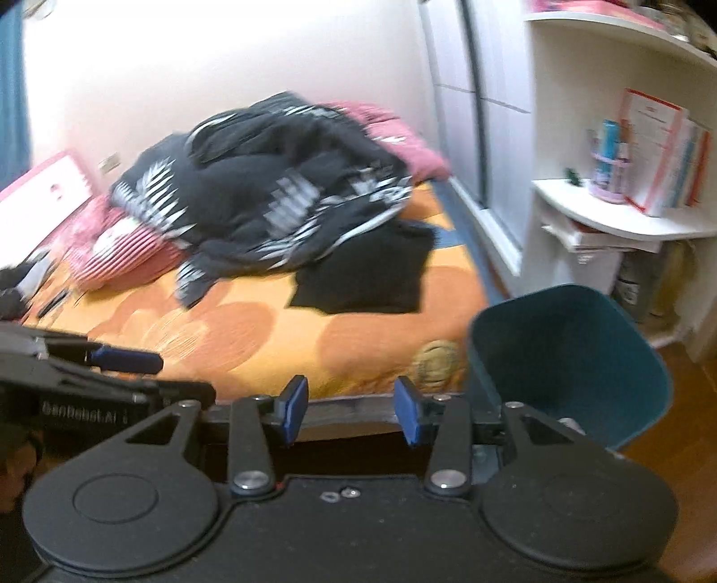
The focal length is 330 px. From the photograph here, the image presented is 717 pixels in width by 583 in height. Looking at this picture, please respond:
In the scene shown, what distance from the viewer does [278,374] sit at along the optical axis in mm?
466

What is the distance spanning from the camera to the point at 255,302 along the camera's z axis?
56.5cm

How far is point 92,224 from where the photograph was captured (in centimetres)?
68.7

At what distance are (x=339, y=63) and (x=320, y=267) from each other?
1.34 metres

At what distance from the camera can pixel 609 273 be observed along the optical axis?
64.1 cm

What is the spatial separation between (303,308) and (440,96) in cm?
135.3

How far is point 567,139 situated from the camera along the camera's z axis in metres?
0.58

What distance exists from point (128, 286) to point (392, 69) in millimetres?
1486

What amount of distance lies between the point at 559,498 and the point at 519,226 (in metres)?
1.06

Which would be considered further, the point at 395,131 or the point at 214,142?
the point at 395,131

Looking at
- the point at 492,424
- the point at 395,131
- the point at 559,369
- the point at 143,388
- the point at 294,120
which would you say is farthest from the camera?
the point at 395,131

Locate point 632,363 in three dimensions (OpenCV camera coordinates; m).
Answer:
(0.346, 0.071, 0.302)

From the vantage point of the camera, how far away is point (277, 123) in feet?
1.87

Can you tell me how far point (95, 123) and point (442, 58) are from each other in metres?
1.97

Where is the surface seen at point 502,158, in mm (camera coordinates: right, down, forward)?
(483, -481, 931)

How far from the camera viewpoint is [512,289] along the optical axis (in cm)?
95.8

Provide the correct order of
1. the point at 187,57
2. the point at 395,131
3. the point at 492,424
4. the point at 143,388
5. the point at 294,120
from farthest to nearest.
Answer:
the point at 187,57 → the point at 395,131 → the point at 294,120 → the point at 143,388 → the point at 492,424

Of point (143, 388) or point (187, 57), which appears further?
point (187, 57)

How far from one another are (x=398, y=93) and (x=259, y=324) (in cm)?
146.1

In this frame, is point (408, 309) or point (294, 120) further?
point (294, 120)

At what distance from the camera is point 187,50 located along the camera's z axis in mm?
1185

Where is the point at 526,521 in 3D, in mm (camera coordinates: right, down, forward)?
(28, 35, 41)

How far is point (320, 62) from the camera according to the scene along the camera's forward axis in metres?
1.30
